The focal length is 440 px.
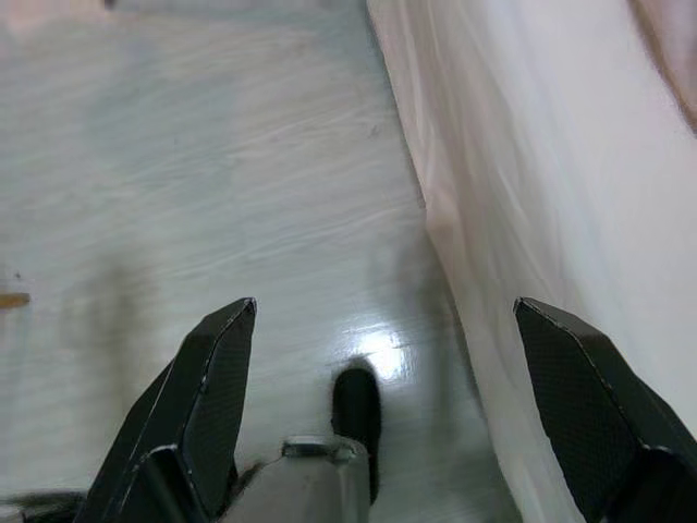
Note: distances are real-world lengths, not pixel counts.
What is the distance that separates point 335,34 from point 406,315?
20.98 inches

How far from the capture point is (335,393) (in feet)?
2.20

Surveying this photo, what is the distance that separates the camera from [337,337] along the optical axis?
0.69 m

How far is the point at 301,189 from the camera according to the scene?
2.446 feet

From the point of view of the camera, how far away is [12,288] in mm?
805

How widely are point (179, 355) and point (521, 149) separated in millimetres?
217

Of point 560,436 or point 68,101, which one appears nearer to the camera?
point 560,436

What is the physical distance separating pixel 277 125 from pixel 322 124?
0.08 metres

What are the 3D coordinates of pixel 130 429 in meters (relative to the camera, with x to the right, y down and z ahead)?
(-0.034, 0.027, 0.069)

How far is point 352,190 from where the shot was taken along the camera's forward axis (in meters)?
0.73

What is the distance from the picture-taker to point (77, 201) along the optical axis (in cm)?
83.3

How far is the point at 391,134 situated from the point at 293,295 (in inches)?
12.41

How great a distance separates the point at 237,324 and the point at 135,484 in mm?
40

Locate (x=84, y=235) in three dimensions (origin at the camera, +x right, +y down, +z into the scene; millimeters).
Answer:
(-491, -38, 815)

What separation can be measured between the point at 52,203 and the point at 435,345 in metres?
0.75

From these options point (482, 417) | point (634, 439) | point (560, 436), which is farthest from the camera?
point (482, 417)

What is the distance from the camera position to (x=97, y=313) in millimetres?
775

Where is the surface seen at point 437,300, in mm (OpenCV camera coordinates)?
(137, 68, 687)

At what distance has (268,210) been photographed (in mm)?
747

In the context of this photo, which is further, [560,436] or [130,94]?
[130,94]

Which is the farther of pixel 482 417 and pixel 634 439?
pixel 482 417

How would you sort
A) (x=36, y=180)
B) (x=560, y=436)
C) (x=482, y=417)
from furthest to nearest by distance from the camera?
(x=36, y=180)
(x=482, y=417)
(x=560, y=436)

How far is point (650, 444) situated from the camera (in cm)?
6.5
